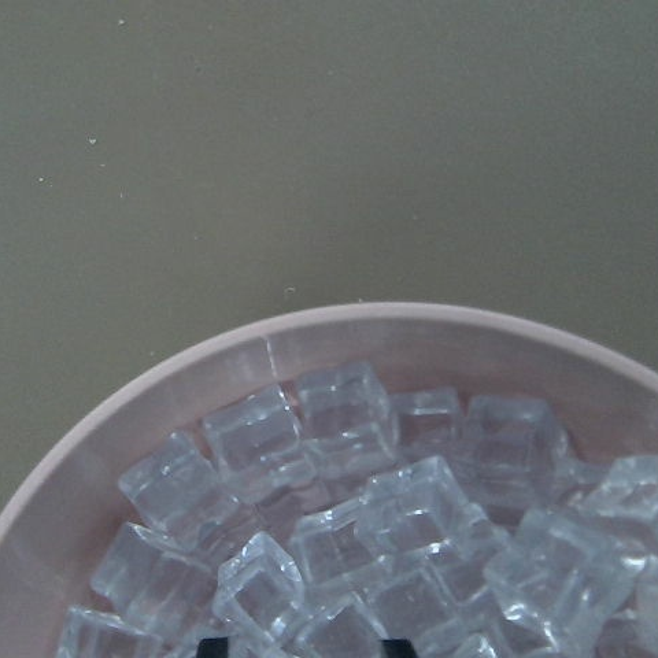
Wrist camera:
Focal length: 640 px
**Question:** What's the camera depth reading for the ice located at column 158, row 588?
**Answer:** 6.8 inches.

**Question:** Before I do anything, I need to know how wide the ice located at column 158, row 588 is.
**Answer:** 0.9 inches.

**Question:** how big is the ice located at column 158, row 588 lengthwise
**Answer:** 1.3 inches.

